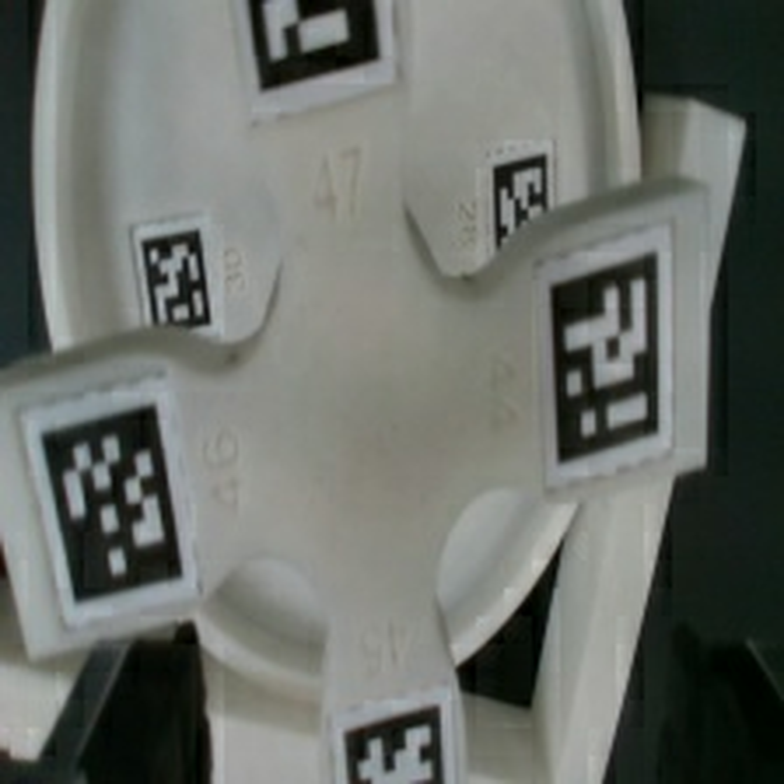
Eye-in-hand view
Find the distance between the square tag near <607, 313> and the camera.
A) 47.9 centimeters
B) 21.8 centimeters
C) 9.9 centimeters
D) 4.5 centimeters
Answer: C
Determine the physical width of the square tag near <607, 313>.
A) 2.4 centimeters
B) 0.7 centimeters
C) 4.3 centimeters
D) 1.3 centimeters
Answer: A
